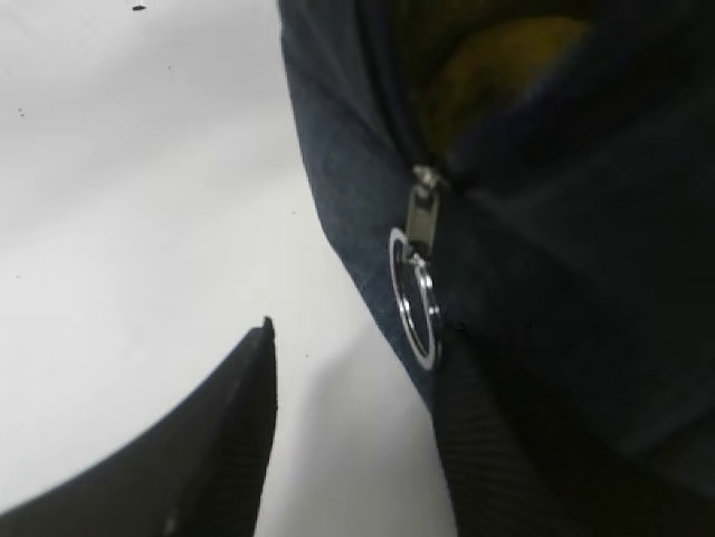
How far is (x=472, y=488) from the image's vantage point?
93 millimetres

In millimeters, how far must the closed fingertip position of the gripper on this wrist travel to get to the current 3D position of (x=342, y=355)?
55

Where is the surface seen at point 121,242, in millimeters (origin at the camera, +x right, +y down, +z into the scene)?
(-90, -2, 209)

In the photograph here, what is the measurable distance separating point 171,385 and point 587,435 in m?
0.133

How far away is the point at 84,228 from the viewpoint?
0.214m

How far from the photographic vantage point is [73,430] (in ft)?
0.546

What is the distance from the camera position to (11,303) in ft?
0.640

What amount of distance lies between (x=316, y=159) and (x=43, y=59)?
8.83 inches

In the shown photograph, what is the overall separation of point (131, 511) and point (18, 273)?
176 millimetres

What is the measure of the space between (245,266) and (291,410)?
0.187 feet

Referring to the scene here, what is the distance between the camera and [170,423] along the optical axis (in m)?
0.081

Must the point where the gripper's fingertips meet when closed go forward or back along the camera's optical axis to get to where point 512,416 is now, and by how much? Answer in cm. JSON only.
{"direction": "back", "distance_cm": 3.9}

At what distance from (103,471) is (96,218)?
0.550 ft

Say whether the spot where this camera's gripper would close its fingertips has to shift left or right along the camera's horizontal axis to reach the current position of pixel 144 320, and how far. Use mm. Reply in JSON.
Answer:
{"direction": "left", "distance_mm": 72}

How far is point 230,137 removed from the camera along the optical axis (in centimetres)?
24.0

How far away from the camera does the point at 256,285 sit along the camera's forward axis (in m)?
0.193

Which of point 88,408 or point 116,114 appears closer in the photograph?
point 88,408

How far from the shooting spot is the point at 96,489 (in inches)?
2.57

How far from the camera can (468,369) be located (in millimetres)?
96

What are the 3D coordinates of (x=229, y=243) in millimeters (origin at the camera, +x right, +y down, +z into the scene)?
(-49, -2, 205)

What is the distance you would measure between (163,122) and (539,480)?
229 millimetres

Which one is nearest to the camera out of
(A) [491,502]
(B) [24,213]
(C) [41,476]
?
(A) [491,502]

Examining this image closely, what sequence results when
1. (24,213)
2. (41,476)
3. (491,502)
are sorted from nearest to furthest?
(491,502), (41,476), (24,213)

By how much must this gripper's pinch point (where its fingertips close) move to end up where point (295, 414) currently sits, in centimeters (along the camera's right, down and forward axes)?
(-1.8, 2.4, 4.4)

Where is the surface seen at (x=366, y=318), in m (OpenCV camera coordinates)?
(0.002, 0.023, 0.183)

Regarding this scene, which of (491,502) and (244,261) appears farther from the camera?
(244,261)

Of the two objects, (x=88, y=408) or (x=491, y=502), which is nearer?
(x=491, y=502)
